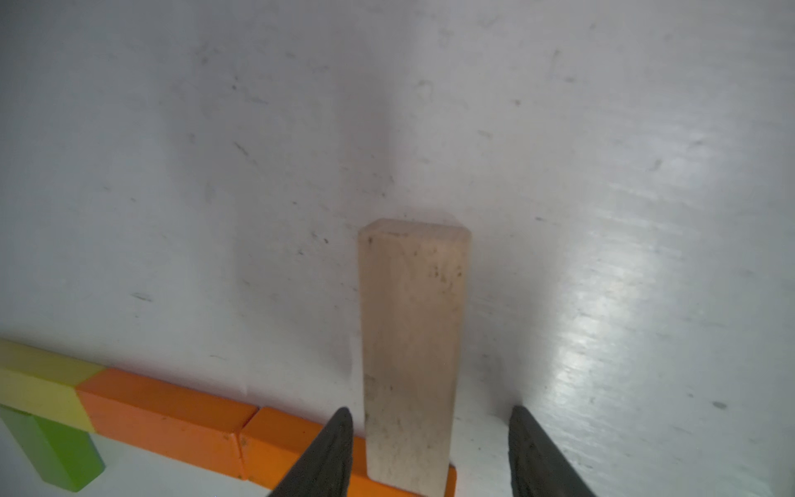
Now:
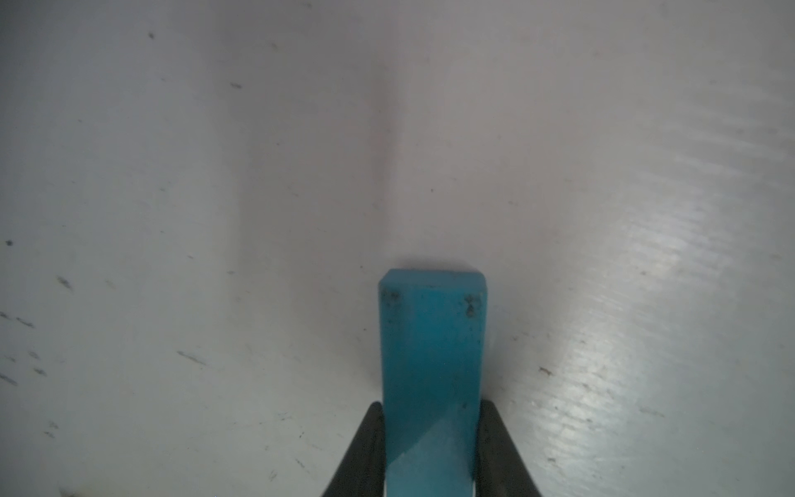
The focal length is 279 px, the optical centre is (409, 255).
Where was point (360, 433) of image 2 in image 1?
on the gripper
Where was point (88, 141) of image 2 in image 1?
out of view
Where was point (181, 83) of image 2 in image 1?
out of view
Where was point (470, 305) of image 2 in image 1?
moved
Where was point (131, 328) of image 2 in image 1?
out of view
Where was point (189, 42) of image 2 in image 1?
out of view
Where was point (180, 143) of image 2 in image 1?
out of view
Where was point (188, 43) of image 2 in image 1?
out of view
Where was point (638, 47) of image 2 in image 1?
out of view
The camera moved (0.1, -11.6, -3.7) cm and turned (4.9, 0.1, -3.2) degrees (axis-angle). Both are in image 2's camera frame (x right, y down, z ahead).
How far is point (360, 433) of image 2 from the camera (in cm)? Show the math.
Same point in image 1: it moves with the camera, so can't triangulate
Depth ≈ 7.8 cm
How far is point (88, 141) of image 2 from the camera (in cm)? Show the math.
Same point in image 1: out of view, so can't triangulate
Depth ≈ 10.0 cm
